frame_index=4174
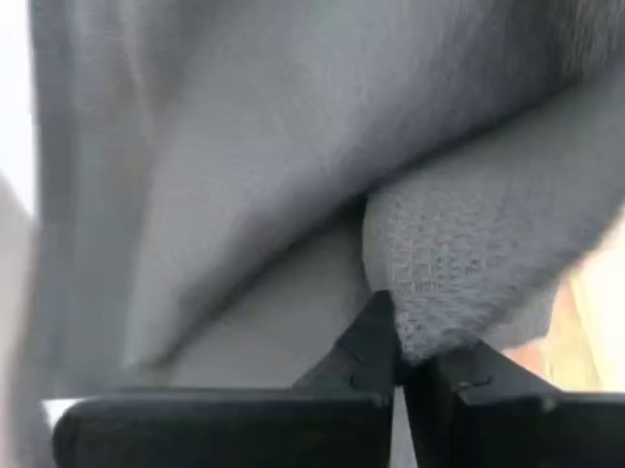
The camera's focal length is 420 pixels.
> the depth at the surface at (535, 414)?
It's 3.7 centimeters away.
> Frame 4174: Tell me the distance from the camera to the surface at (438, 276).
9.1 centimeters.
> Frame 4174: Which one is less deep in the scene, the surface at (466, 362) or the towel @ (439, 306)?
Pretty sure it's the surface at (466, 362).
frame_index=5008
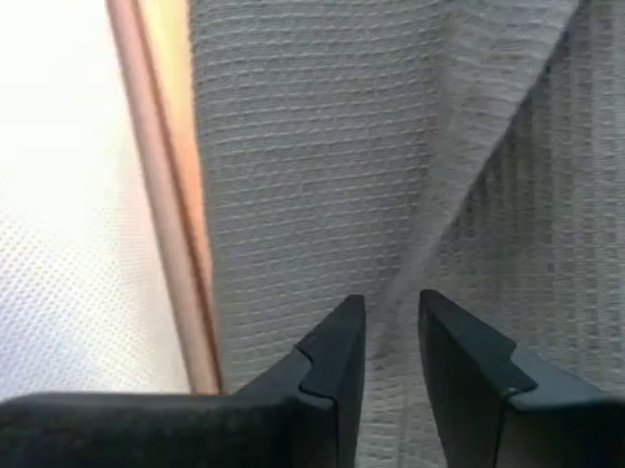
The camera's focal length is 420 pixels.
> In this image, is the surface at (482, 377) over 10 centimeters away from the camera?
no
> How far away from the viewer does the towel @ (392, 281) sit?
Close to 12.8 centimeters.
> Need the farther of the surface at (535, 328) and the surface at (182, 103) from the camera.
The more distant is the surface at (182, 103).
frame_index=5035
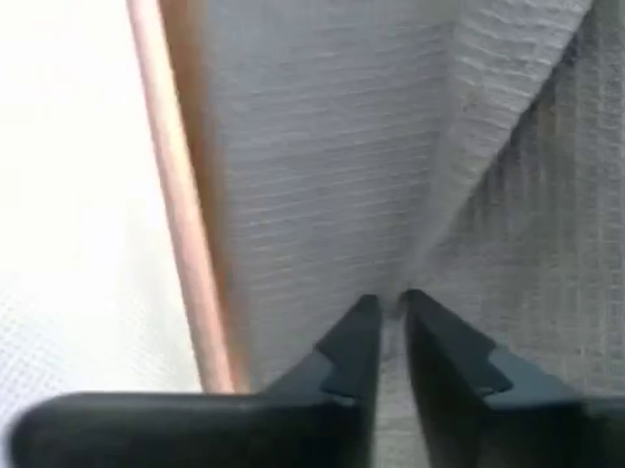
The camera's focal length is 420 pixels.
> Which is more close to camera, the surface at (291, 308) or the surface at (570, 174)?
The surface at (570, 174), I think.
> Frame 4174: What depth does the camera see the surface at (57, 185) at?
19.5 centimeters.
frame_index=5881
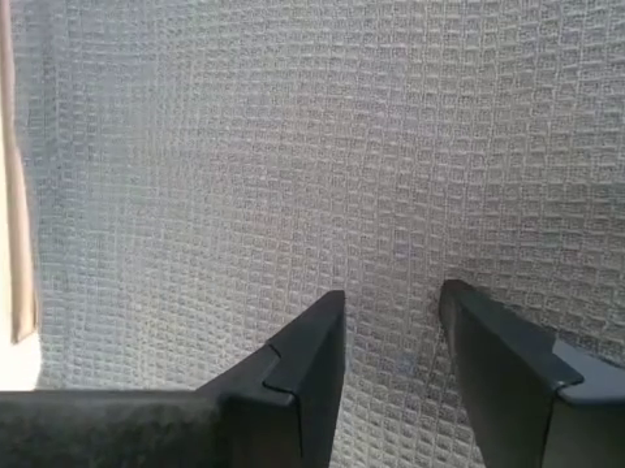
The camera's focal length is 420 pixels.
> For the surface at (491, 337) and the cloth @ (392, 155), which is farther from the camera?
The cloth @ (392, 155) is farther.
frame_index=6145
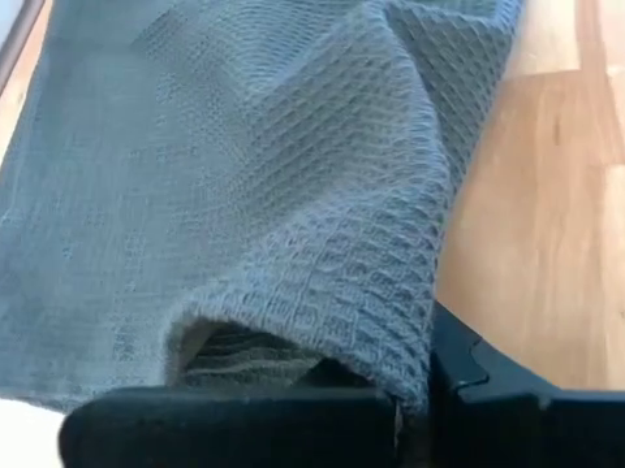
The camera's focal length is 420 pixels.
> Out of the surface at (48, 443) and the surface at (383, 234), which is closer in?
It's the surface at (383, 234).
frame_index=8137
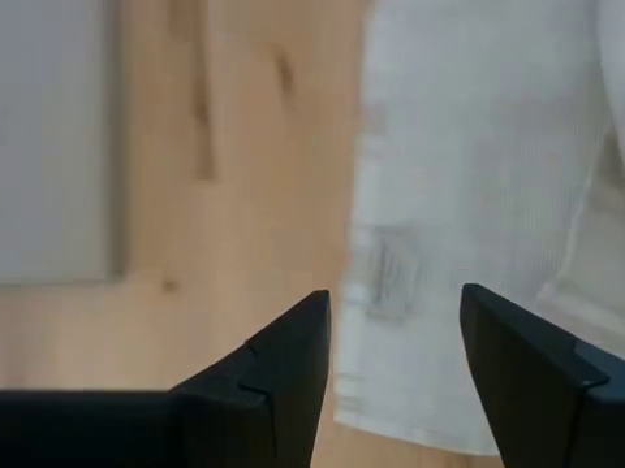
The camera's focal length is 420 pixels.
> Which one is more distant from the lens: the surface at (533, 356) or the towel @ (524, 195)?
the towel @ (524, 195)
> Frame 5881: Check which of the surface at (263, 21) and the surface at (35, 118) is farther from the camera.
the surface at (35, 118)
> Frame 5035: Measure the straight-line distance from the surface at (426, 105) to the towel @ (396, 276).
Looks like 4.8 centimeters.
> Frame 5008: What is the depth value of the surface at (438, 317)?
About 8.6 centimeters.
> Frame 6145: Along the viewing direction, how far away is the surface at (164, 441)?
Roughly 3.7 centimeters from the viewpoint.
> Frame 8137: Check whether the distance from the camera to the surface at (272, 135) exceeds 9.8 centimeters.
yes
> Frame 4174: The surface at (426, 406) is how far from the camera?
The depth is 7.3 centimeters.
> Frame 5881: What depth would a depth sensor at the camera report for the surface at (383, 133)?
The surface at (383, 133) sits about 11.1 centimeters away.
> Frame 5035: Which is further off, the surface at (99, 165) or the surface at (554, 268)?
The farther one is the surface at (99, 165).
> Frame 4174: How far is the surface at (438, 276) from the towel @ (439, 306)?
Looks like 0.8 centimeters.
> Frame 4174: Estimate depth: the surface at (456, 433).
Roughly 5.8 centimeters from the viewpoint.
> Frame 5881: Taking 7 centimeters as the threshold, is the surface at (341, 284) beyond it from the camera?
yes
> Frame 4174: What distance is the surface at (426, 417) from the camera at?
Maybe 7.3 centimeters.
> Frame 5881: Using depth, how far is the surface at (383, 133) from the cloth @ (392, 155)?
It's about 0.6 centimeters.
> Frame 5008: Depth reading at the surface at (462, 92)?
It's roughly 11.7 centimeters from the lens.
